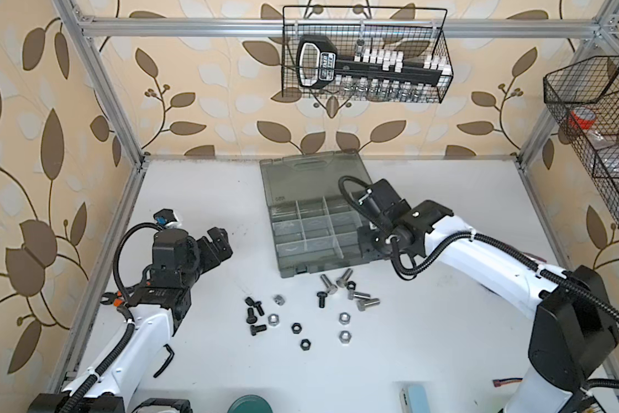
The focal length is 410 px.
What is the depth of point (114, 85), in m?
1.078
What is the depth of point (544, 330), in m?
0.464
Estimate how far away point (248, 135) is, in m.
1.205
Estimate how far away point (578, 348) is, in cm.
45.8
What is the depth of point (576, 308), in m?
0.513
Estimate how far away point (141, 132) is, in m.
1.203
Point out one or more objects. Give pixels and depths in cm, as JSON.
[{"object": "socket set rail", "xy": [365, 74], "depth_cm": 85.8}]
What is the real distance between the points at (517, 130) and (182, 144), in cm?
98.9
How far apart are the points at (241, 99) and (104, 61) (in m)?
0.350
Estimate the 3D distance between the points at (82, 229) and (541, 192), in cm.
126.6
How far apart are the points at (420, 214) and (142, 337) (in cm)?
43.5
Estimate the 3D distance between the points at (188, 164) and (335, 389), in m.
0.755
